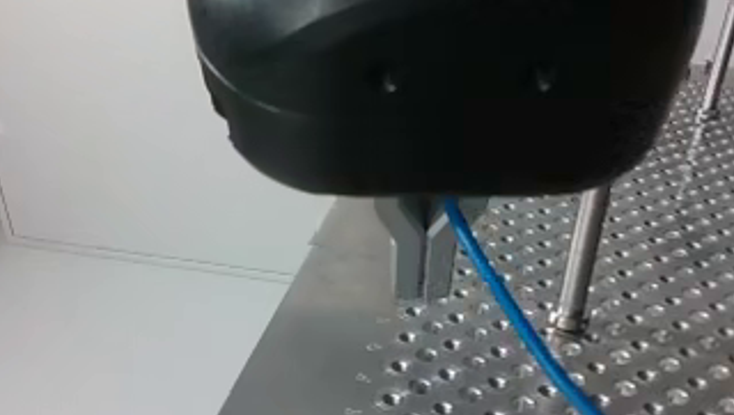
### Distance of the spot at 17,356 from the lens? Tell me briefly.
The spot at 17,356 appears at a camera distance of 1276 millimeters.

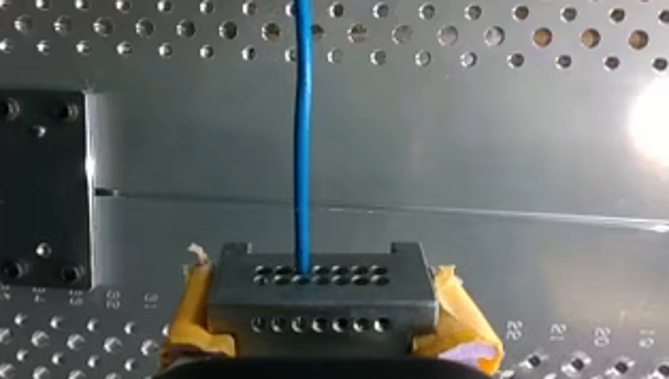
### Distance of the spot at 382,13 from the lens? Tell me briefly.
The spot at 382,13 appears at a camera distance of 293 millimeters.

